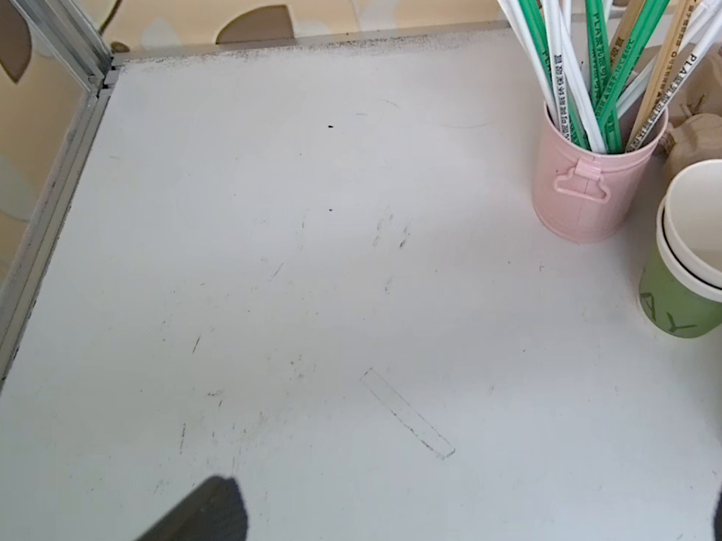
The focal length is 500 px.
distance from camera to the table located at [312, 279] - 18.1 inches
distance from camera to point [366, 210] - 18.9 inches
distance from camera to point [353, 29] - 24.5 inches
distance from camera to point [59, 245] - 21.1 inches
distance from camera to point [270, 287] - 18.3 inches
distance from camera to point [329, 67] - 22.9 inches
